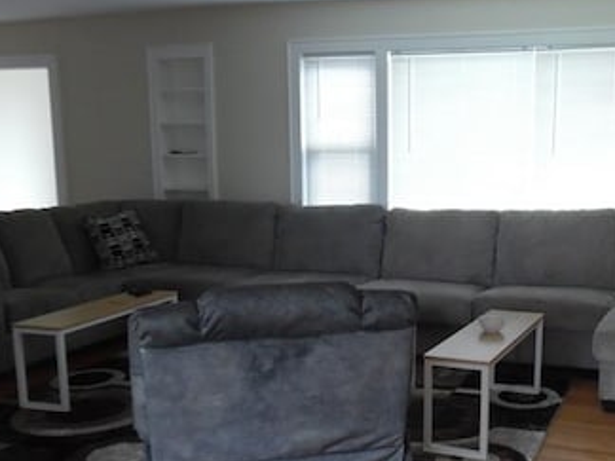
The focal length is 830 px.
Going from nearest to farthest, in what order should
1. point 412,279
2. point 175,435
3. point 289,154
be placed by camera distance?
point 175,435 < point 412,279 < point 289,154

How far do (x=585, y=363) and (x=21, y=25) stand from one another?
545 cm

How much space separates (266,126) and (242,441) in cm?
419

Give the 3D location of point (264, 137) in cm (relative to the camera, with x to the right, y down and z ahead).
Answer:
(-32, -71, 658)

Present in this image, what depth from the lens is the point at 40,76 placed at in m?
9.24

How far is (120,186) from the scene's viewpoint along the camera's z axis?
7193mm

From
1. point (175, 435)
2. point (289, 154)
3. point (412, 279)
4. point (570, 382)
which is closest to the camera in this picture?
point (175, 435)

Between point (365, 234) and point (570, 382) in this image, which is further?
point (365, 234)

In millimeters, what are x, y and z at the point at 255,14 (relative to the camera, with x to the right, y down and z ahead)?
(-375, -1609, 6503)

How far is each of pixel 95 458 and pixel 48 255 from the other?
2.37m

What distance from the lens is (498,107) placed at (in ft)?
19.0

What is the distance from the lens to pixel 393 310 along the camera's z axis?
266cm

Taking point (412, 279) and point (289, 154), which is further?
point (289, 154)

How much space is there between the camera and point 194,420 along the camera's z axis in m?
2.60

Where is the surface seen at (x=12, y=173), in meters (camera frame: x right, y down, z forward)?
(-3.10, -0.57, 9.26)

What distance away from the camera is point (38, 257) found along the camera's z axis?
18.5 ft

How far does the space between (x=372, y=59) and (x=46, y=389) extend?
3.22 meters

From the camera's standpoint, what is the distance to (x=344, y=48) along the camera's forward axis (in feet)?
20.4

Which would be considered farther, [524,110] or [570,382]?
[524,110]

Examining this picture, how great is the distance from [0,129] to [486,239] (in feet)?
19.4

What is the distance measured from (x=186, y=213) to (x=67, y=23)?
6.61 ft

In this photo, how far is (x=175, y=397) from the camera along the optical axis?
258 cm

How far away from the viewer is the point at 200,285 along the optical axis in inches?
219
